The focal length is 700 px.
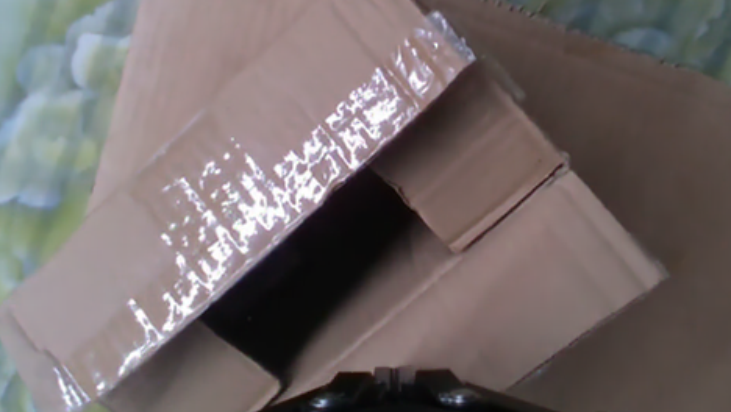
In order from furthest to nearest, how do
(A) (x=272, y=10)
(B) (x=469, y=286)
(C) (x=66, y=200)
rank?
(C) (x=66, y=200), (A) (x=272, y=10), (B) (x=469, y=286)

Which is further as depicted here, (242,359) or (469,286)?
(242,359)

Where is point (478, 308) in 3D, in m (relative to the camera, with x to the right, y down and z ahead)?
(0.041, 0.037, 0.257)

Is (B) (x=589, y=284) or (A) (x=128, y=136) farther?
(A) (x=128, y=136)

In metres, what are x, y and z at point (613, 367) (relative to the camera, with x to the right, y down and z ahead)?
(0.154, 0.101, 0.435)

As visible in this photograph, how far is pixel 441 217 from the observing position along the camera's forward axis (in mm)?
260

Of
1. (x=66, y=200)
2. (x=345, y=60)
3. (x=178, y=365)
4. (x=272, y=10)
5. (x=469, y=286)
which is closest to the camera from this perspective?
(x=345, y=60)

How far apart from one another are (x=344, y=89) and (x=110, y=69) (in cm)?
22.8

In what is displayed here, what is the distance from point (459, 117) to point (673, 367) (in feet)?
0.926

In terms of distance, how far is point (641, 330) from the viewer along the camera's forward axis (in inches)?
16.80

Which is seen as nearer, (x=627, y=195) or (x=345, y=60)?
(x=345, y=60)

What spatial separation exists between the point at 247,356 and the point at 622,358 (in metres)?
0.253

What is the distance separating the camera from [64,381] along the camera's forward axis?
0.267m

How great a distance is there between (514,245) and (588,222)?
2.7 cm

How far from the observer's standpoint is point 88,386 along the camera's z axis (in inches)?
10.38

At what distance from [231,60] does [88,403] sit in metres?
0.202

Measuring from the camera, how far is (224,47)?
0.392m

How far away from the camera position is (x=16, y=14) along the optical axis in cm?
40.7

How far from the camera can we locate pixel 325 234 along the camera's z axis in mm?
396

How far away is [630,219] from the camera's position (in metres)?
0.409

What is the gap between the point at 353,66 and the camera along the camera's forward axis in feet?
0.768

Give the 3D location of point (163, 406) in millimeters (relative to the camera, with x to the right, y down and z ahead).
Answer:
(-81, 80, 293)

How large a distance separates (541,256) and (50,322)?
0.181 meters
